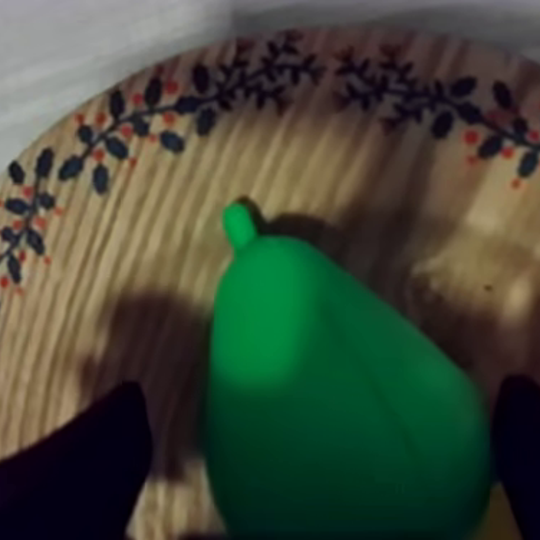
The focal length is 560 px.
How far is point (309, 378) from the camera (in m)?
0.10
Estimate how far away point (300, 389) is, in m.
0.10
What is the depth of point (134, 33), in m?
0.14
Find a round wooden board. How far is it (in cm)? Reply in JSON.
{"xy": [62, 216], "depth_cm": 13.9}
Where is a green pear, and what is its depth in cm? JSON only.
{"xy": [335, 397], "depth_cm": 9.6}
